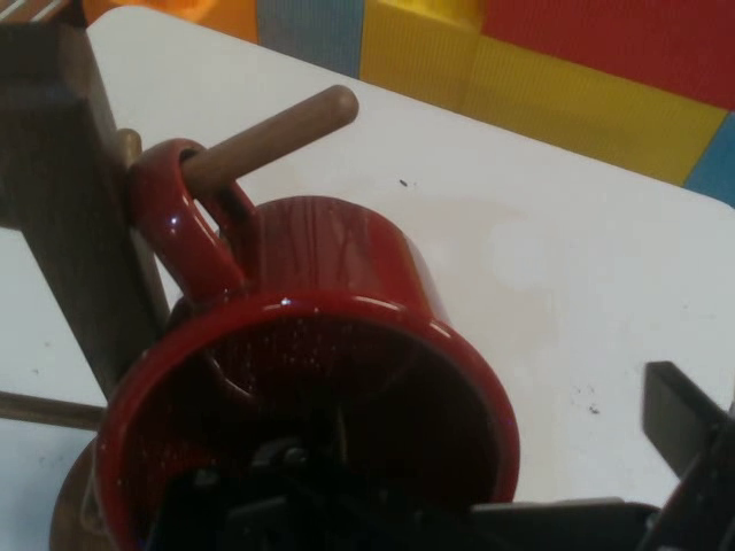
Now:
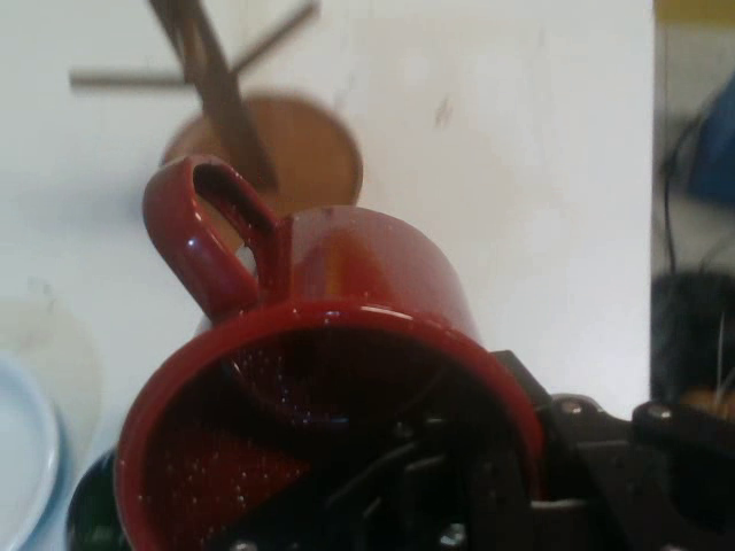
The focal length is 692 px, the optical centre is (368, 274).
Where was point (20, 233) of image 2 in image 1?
out of view
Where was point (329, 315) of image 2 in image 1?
moved
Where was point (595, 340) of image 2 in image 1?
out of view
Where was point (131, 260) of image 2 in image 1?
out of view
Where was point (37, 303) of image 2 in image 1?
out of view
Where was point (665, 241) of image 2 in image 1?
out of view
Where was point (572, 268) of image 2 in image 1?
out of view
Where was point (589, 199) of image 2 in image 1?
out of view
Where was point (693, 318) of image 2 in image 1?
out of view
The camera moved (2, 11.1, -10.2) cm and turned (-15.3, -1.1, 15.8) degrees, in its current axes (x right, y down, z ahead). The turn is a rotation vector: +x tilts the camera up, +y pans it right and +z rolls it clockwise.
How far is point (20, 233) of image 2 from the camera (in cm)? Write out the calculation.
In image 1: out of view, so can't triangulate
Depth ≈ 52.1 cm
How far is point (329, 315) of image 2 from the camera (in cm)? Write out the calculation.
In image 1: it moved, so can't triangulate
Depth ≈ 12.3 cm
